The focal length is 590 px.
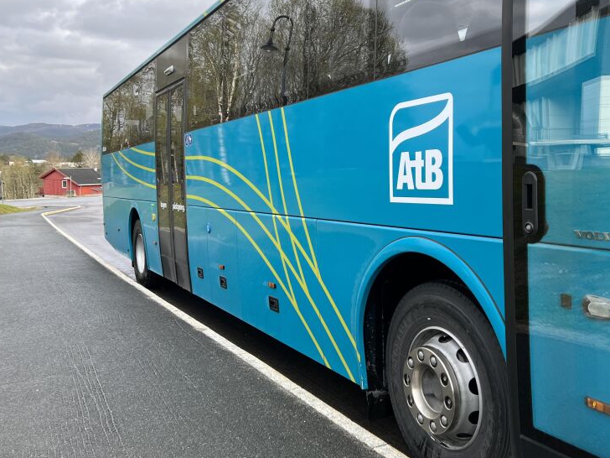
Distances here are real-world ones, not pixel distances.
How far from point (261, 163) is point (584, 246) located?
3297 millimetres

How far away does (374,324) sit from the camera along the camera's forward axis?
3631mm

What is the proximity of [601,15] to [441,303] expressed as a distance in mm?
1540

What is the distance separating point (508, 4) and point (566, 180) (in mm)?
807

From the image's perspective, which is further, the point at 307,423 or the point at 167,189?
the point at 167,189

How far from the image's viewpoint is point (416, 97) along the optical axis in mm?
3006

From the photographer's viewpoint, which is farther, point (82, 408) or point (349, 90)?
point (82, 408)

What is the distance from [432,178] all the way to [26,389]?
3.81 meters

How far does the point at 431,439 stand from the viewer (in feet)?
10.3

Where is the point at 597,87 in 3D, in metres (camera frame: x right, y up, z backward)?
(1.02, 0.50, -1.98)

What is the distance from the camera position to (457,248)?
2.76 meters

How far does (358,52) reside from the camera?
11.9ft

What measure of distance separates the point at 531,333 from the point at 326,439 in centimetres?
179

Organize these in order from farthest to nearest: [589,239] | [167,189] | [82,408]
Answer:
[167,189] > [82,408] > [589,239]

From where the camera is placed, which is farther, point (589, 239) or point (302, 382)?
point (302, 382)

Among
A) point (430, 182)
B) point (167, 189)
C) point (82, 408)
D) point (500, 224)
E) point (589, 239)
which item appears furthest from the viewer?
point (167, 189)

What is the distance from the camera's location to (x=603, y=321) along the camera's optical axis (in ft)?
6.57

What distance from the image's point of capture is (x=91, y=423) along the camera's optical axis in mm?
4169

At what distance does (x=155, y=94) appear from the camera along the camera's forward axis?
8.56m

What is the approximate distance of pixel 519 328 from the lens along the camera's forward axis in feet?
7.80

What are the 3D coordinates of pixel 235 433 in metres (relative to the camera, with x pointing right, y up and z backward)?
(-0.44, -1.29, -3.85)

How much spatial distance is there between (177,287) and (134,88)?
11.2 feet

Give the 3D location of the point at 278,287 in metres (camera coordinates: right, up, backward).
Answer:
(-0.21, -0.47, -4.81)
